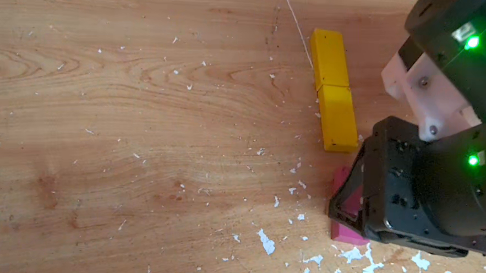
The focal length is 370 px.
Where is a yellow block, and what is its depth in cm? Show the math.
Location: (334, 96)
Opposite edges: (334, 85), (341, 151)
Apparent size = √((341 - 334)² + (151 - 85)²) = 66 px
True size ≈ 6.2 cm
Distance = focal length · true size / apparent size = 370 · 6.2 / 66 = 34.8 cm
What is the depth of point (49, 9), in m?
0.313
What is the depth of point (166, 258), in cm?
27.4
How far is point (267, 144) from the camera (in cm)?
32.7
